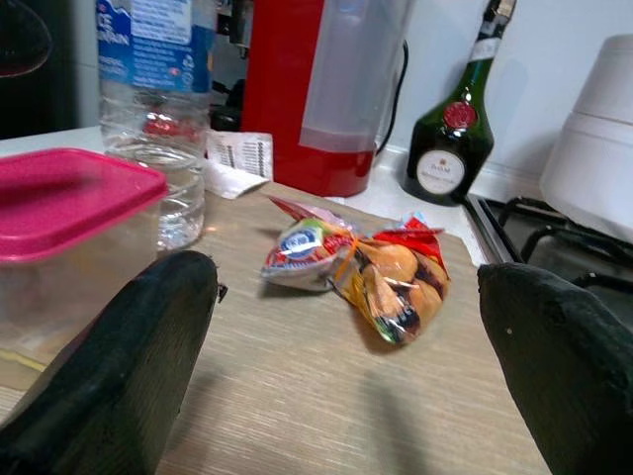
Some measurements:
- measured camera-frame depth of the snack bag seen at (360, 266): 23.1 cm
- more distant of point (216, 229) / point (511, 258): Point (511, 258)
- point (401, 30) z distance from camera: 39.7 cm
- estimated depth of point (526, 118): 53.9 cm
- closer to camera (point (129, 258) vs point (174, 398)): Point (174, 398)
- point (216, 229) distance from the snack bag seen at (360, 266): 12.4 cm
